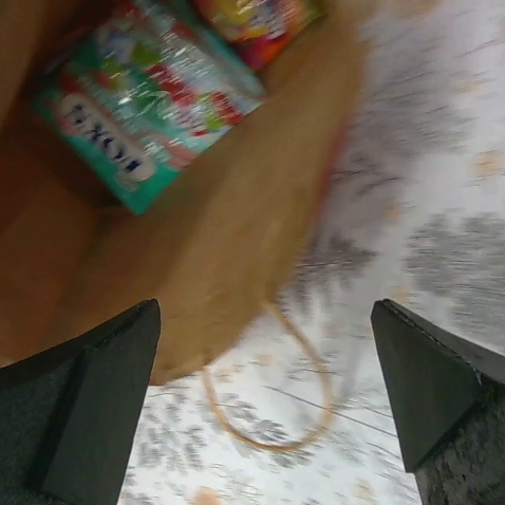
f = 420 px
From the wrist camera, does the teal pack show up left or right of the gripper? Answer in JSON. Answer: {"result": "left"}
